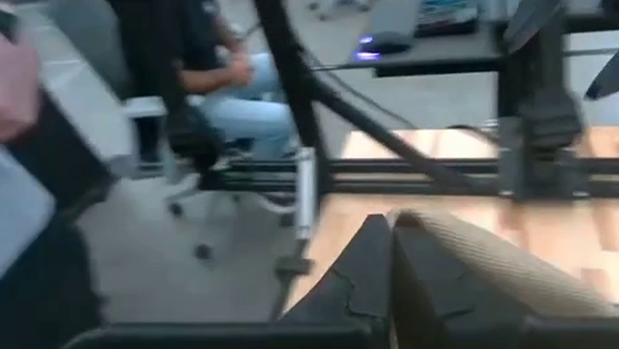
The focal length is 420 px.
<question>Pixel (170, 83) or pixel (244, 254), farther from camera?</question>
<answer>pixel (244, 254)</answer>
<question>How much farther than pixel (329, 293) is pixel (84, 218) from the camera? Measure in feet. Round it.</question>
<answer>8</answer>
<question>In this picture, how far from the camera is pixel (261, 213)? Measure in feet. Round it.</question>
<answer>7</answer>
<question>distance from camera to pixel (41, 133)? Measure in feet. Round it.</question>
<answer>7</answer>
